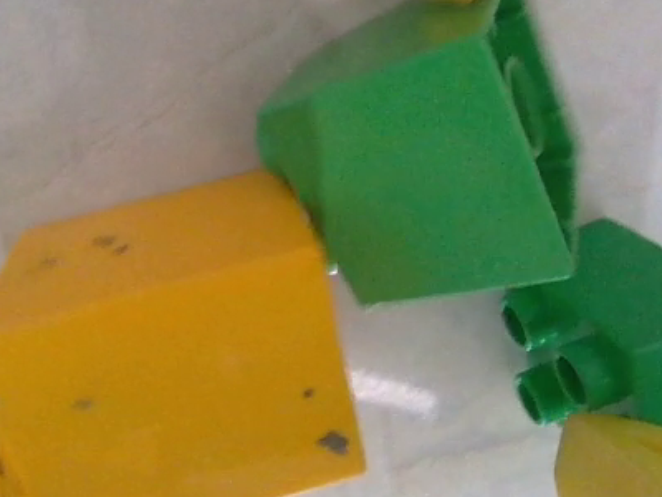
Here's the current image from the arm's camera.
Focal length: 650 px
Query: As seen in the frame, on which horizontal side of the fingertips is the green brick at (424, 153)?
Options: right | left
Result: right
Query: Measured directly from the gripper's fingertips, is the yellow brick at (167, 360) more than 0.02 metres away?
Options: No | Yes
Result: Yes
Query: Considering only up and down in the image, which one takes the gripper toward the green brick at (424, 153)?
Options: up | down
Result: up
